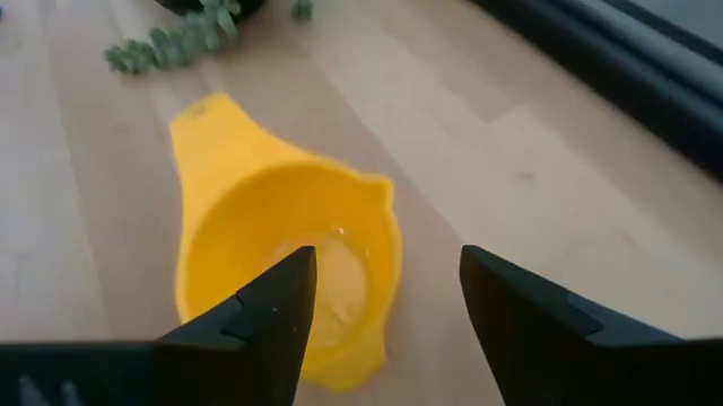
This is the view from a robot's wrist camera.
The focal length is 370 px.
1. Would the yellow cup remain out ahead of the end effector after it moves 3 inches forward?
no
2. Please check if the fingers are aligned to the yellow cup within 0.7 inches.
no
